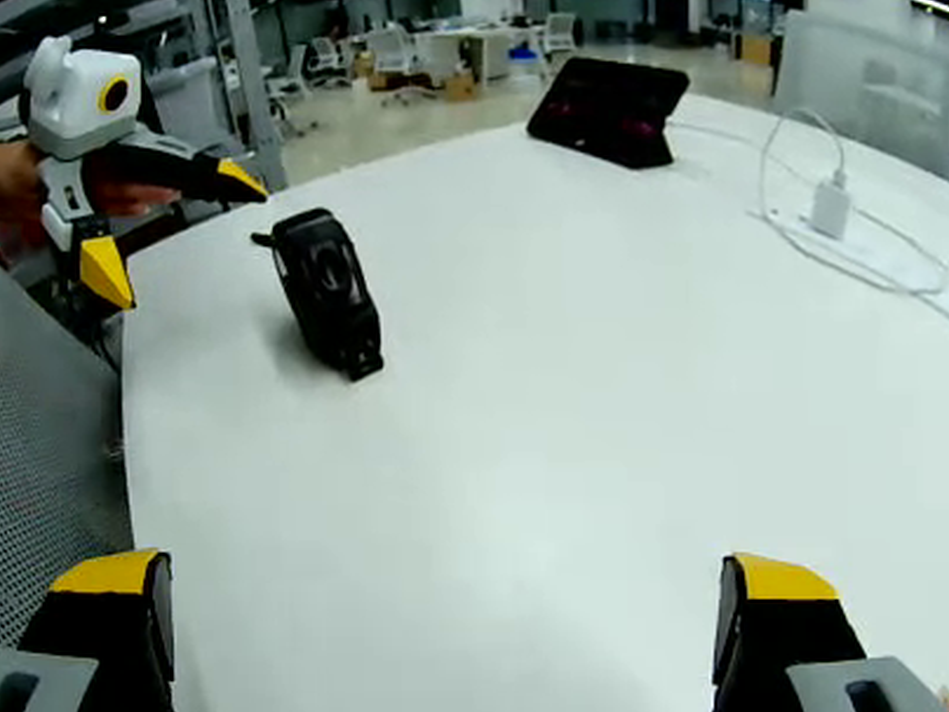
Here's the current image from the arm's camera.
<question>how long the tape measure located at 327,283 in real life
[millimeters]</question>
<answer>107 mm or so.</answer>
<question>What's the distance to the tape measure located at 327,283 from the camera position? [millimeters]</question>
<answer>Somewhere near 286 mm.</answer>
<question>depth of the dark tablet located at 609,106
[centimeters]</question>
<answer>Estimated at 59.5 cm.</answer>
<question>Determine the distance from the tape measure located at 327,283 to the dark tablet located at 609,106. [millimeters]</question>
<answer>Roughly 493 mm.</answer>
